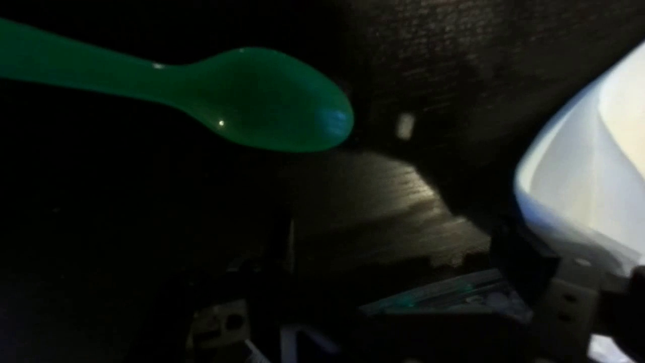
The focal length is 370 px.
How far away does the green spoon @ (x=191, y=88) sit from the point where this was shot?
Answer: 110 millimeters
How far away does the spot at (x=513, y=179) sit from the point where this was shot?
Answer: 166 millimeters
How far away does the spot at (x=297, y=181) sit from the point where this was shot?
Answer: 148 millimeters
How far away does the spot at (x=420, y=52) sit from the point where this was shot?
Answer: 129 millimeters
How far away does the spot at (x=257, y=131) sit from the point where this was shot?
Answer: 118 millimeters
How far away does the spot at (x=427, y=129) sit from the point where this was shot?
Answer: 145 millimeters
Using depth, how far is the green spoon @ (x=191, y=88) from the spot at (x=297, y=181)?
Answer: 55 millimeters
